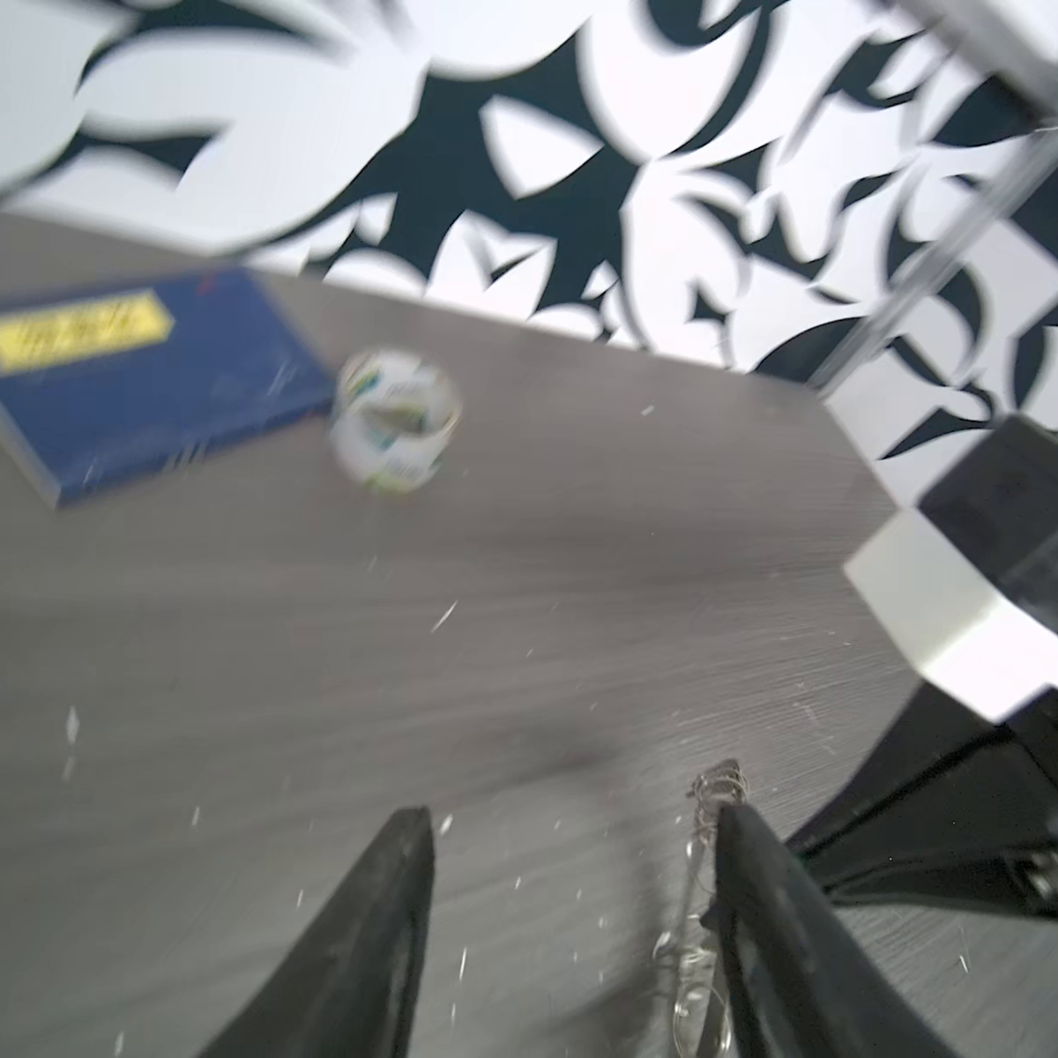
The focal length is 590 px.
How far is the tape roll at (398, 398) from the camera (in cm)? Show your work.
Actual size ~ 10.2 cm
Edges: (364, 483), (415, 356)
Size in pixels = sqrt((415 - 364)**2 + (483 - 356)**2) = 137 px
Depth = focal length * actual size / size in pixels = 590 * 10.2 / 137 = 43.9 cm
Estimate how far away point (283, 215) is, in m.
0.52
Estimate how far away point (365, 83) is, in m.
0.47
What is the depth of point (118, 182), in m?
0.47
